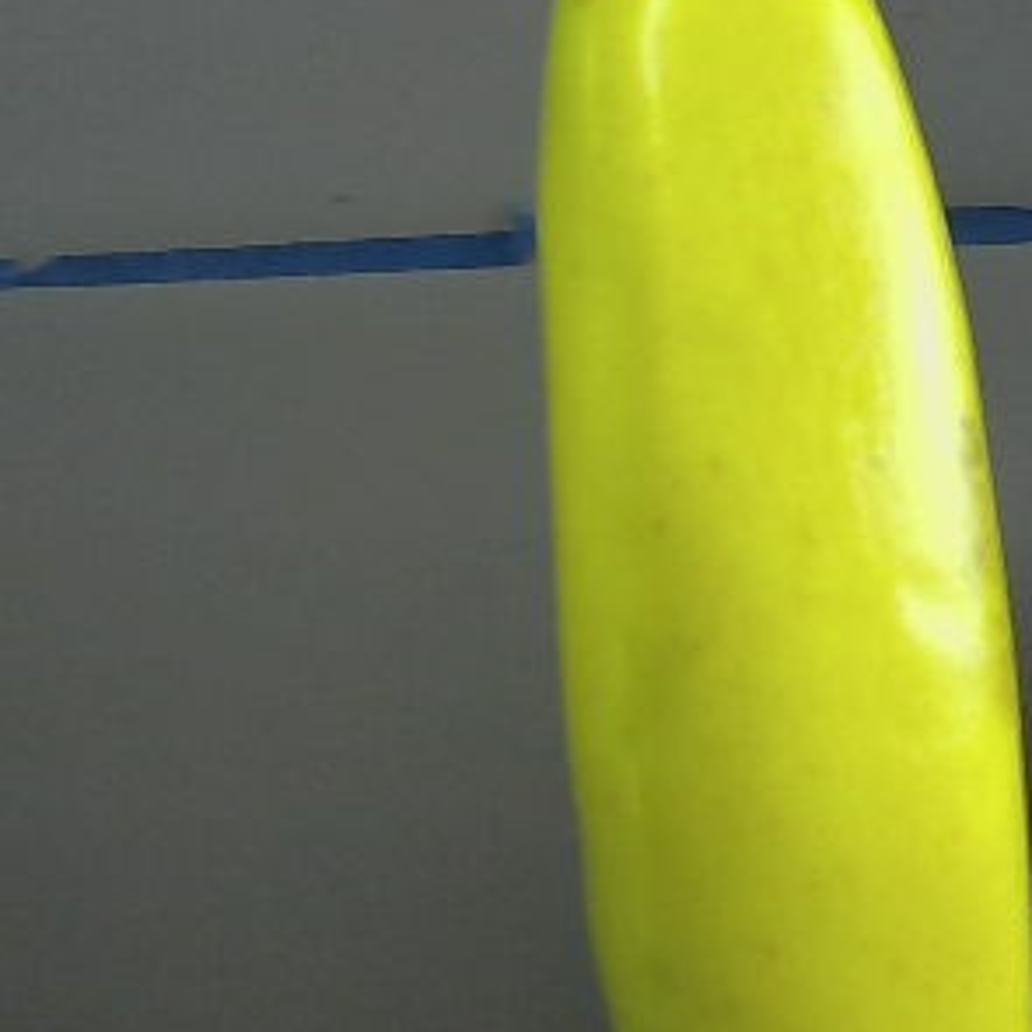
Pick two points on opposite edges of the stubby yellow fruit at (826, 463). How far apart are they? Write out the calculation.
Physical size ≈ 3.4 cm
Edges: (554, 486), (983, 451)
Apparent size = √((983 − 554)² + (486 − 451)²) = 430 px
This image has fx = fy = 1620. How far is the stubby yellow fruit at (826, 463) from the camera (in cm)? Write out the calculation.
Distance = focal length × physical size / apparent size = 1620 × 3.4 / 430 = 12.8 cm
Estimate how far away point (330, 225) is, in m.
0.48
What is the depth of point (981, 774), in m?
0.12
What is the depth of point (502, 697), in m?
0.44
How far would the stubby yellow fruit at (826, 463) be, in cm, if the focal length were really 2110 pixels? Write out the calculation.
Distance = focal length × physical size / apparent size = 2110 × 3.4 / 430 = 16.7 cm
